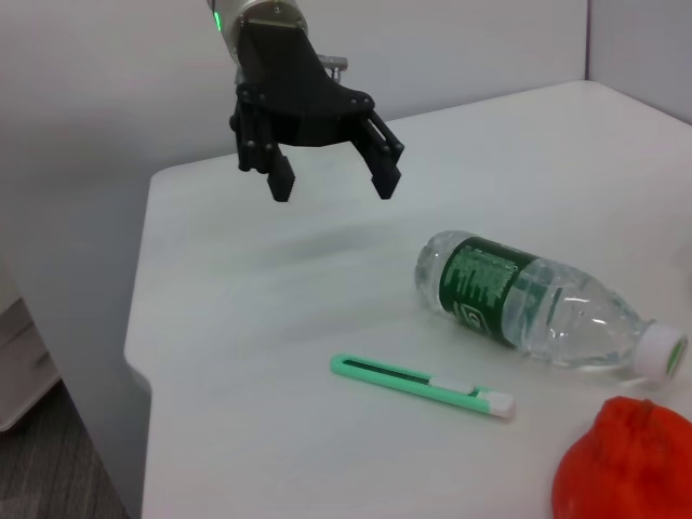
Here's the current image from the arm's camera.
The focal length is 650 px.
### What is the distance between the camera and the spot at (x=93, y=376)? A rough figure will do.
96 centimeters

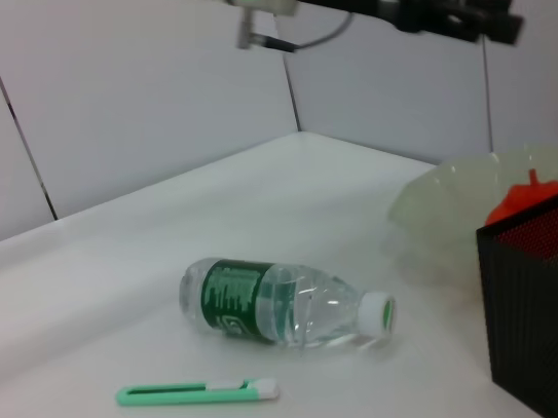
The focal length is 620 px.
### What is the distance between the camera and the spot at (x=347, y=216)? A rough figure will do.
69 centimeters

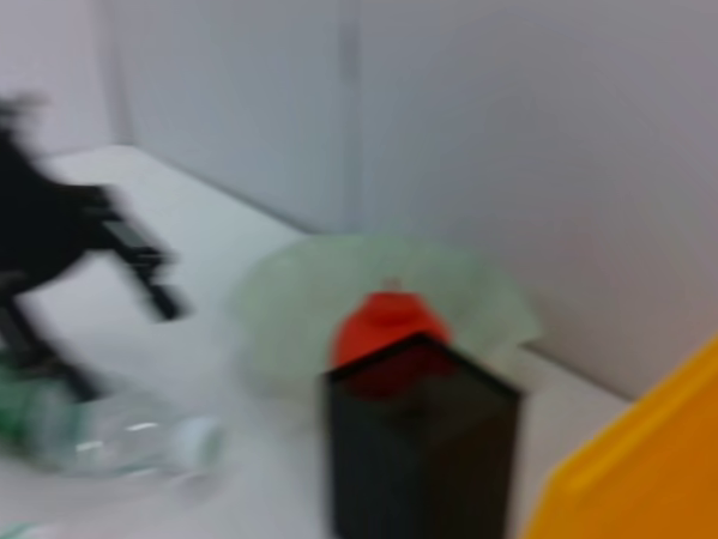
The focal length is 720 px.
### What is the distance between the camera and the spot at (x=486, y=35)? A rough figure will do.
52 centimeters

